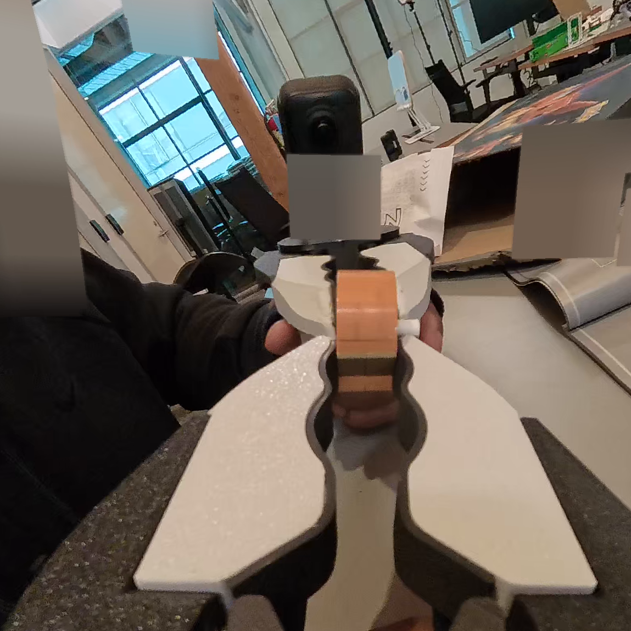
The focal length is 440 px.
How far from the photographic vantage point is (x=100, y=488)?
281mm

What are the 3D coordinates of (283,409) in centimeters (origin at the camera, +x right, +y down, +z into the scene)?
(-0.7, 2.2, 9.5)

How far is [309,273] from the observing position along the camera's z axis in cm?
20.3

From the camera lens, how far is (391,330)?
116 mm

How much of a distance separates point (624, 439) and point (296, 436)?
178 millimetres

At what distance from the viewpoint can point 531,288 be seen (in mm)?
342

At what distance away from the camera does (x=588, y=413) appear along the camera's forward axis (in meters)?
0.21

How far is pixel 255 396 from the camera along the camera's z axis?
0.10 metres

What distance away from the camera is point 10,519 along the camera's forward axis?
231 mm

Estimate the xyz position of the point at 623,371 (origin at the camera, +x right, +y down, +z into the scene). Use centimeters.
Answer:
(16.1, 3.1, 21.3)

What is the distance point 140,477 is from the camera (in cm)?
8.0

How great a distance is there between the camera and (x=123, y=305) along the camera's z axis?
15.88 inches

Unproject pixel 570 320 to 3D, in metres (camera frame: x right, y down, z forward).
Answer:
(0.155, 0.006, 0.254)
